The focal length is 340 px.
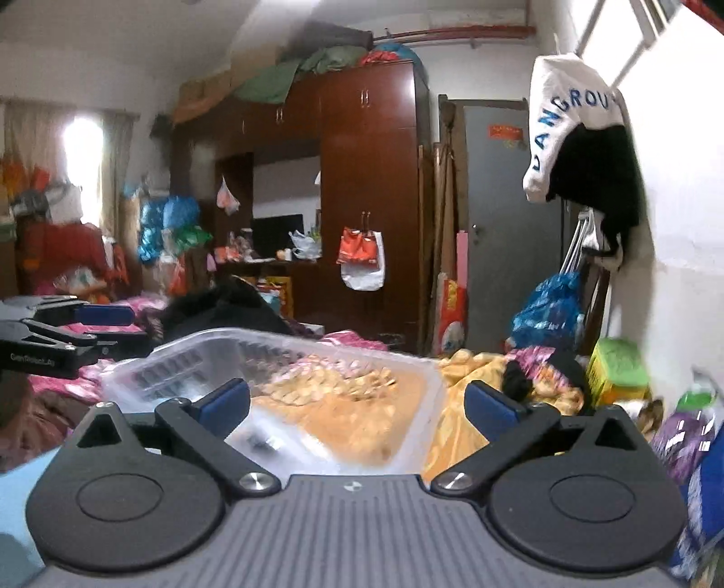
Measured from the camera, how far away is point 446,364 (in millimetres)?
1173

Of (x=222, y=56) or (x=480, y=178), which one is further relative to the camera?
(x=222, y=56)

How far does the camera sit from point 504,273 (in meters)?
2.426

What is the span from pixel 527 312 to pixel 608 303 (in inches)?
15.62

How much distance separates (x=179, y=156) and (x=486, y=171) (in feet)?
10.060

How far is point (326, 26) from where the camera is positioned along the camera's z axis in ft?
7.601

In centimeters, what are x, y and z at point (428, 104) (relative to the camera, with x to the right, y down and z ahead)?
(59.8, -168.1, 247.9)

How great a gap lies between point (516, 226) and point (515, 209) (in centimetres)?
13.6

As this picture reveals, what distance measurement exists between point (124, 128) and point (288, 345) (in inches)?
159.56

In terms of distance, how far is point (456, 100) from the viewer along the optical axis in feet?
8.137

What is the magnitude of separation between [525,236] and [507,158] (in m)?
0.625

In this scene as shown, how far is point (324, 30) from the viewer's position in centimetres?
231.0

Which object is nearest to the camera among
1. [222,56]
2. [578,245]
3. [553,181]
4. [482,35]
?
[553,181]

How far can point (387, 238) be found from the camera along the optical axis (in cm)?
241.4

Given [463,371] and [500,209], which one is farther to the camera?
[500,209]

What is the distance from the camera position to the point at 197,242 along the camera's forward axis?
113.65 inches

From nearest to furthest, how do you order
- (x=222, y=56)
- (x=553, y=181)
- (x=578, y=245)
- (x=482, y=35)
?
(x=553, y=181), (x=578, y=245), (x=482, y=35), (x=222, y=56)

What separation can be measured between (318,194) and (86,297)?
2.305 meters

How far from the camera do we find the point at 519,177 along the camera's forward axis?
224.5 centimetres

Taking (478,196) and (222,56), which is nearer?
(478,196)

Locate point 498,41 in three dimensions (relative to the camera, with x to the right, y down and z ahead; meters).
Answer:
(1.285, -2.377, 2.191)

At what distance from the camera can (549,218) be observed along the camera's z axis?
2.242 metres

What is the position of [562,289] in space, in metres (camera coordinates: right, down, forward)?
(0.975, -0.063, 1.403)
